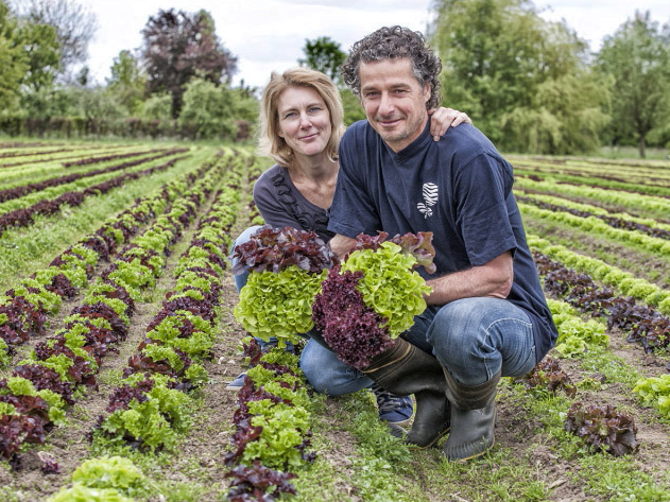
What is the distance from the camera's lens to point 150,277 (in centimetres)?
982

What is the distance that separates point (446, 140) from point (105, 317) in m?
4.45

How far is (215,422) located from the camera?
524 cm

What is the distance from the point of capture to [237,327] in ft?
26.8

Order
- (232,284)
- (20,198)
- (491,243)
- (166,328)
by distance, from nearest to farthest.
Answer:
(491,243) < (166,328) < (232,284) < (20,198)

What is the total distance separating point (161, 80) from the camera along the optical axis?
75.2 meters

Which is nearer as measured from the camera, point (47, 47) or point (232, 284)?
point (232, 284)

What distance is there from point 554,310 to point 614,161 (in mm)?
43433

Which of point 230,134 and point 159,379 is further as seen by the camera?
point 230,134

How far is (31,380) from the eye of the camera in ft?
16.9

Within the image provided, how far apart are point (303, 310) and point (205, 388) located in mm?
1773

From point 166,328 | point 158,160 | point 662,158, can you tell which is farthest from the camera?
point 662,158

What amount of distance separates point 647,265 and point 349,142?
8.83m

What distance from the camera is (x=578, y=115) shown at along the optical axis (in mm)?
55064

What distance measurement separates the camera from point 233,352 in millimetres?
7203

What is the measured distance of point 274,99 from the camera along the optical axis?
5.83 meters

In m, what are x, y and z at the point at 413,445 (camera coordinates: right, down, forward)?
(0.57, 1.41, 5.09)

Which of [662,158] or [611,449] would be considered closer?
[611,449]

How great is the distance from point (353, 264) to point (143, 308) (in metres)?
5.38

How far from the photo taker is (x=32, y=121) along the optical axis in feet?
190

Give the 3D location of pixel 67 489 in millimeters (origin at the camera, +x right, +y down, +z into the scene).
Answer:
(-1331, 1189, 3537)

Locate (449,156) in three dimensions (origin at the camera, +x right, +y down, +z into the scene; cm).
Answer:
(73, -60, 447)

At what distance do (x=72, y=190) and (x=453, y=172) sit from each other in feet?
55.8
